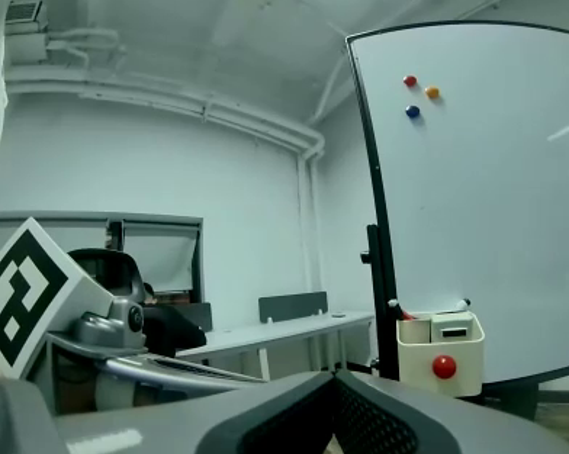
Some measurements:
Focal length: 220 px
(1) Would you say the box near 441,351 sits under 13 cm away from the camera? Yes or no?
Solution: no
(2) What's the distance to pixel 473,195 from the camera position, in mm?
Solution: around 296 mm
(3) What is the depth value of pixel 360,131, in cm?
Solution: around 228.8 cm
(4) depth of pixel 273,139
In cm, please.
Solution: around 248.0 cm
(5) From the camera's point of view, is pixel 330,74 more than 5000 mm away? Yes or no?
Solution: no
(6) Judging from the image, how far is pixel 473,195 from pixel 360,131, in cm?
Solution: around 228.6 cm
